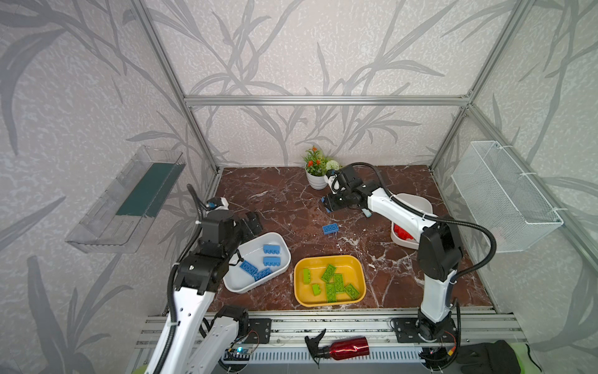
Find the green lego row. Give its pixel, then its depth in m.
(316, 290), 0.806 m
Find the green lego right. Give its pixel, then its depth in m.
(327, 275), 0.845 m
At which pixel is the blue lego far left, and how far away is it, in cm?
(257, 274), 85.7 cm
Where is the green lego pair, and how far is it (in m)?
(338, 286), 0.821 m
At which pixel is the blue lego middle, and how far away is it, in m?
(268, 248), 0.907 m
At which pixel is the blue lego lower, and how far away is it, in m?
(268, 260), 0.916 m
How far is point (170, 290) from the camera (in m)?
0.440
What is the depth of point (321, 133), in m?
1.116
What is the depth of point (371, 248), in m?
0.940
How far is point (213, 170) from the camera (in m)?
1.245
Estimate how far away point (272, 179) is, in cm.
117.9
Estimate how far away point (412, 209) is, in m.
0.565
